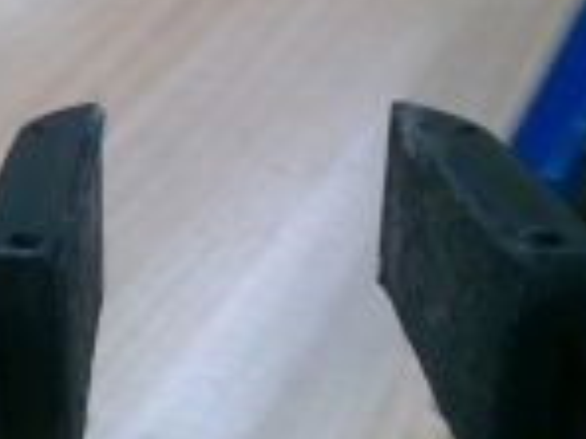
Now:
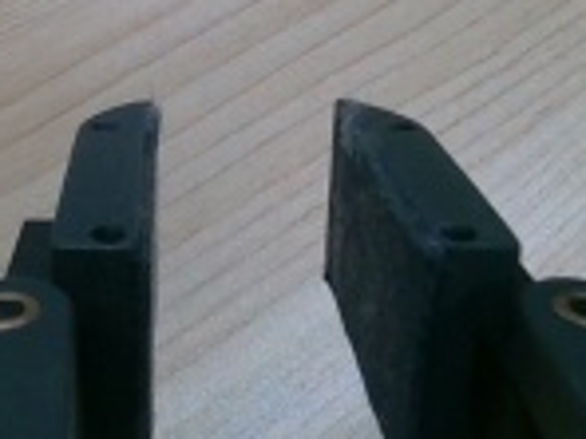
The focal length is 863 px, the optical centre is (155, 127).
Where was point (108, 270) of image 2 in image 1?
on the gripper
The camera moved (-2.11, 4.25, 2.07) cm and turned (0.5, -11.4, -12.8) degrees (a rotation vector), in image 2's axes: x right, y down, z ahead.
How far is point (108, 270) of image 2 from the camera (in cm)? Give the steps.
Match in image 1: it moves with the camera, so can't triangulate
Estimated depth ≈ 7.7 cm
